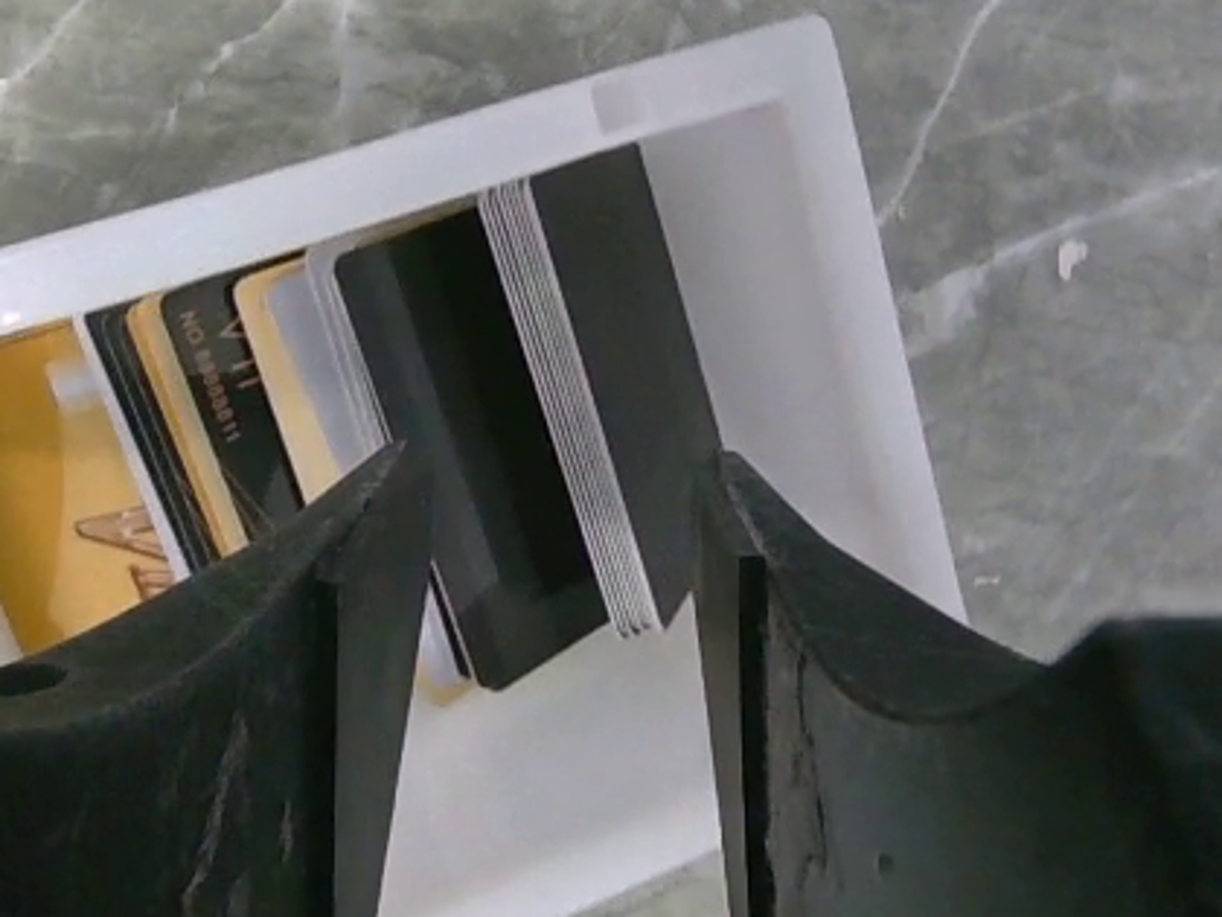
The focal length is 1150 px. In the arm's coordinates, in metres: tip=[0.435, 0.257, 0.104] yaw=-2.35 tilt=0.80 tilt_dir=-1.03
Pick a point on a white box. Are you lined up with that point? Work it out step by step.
White box: at (560, 790)
Spot straight below the gripper: (500, 382)
Offset right in the picture: about 0.005 m
Offset up in the picture: about -0.063 m
Picture right, in the arm's axes = (cos(yaw), sin(yaw)) = (cos(-2.35), sin(-2.35)) = (-0.703, -0.711)
Picture up, in the arm's axes = (-sin(yaw), cos(yaw)) = (0.711, -0.703)
Move = offset right * picture right + offset up * picture up = 0.005 * (-0.703, -0.711) + (-0.063) * (0.711, -0.703) = (-0.048, 0.041) m
Target = tip + move = (0.435, 0.257) + (-0.048, 0.041) = (0.387, 0.298) m
Distance to move = sqrt((-0.048)^2 + 0.041^2) = 0.063 m
Lined up (within 0.02 m)? 0.063 >= 0.02, so no
